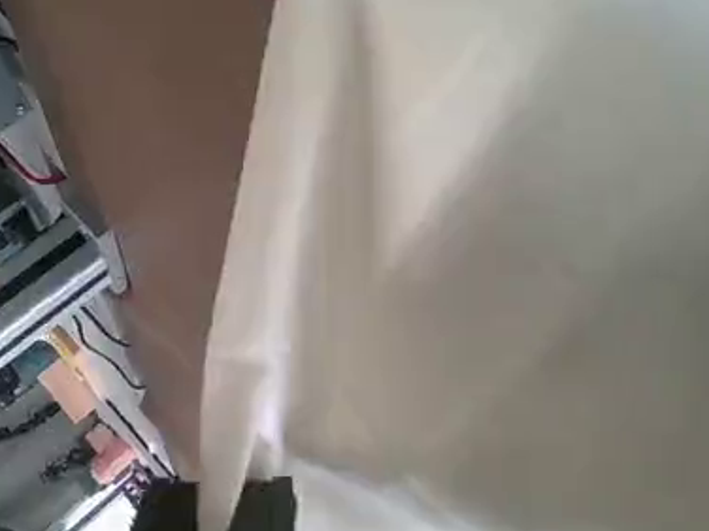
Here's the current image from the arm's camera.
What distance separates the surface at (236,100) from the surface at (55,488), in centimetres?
396.6cm
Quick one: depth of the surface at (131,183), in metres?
0.307m
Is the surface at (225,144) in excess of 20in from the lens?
no
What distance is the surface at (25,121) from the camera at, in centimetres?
41.1cm
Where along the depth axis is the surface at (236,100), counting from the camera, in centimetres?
18.4cm
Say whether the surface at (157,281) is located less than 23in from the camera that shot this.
yes
